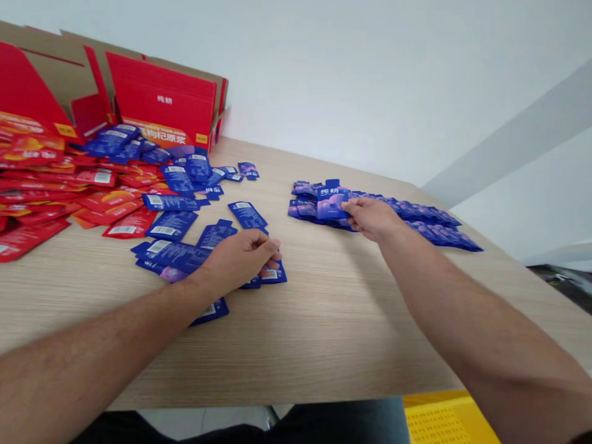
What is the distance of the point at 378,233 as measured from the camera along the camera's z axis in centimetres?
35.8

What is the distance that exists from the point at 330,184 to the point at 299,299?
0.326 metres

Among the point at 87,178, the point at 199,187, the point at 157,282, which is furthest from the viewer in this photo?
the point at 199,187

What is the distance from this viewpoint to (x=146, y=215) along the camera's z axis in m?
0.336

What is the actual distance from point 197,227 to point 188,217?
1.41 inches

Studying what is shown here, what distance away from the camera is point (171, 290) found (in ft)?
0.607

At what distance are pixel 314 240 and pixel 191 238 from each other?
0.901ft

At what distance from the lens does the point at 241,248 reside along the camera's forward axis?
238 mm

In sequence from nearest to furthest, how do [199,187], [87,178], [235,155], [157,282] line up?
1. [157,282]
2. [87,178]
3. [199,187]
4. [235,155]

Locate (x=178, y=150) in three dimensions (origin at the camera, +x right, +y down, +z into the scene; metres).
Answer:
(-0.338, -0.276, 0.506)

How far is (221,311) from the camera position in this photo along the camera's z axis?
255 mm

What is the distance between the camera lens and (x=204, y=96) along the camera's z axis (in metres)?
0.416

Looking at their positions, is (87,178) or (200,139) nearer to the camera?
(87,178)

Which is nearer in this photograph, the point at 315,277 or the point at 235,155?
the point at 315,277

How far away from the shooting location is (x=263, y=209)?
0.501m

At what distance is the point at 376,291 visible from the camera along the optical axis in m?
0.415

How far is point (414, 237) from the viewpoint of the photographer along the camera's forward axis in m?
0.327

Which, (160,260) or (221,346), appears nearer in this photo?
(221,346)

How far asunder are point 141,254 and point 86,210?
154mm

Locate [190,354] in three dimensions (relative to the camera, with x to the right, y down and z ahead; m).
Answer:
(-0.125, 0.208, 0.208)

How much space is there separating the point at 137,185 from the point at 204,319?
36.7cm

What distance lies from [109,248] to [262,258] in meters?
0.258

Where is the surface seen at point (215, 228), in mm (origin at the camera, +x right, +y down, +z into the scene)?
(-169, 17, 380)
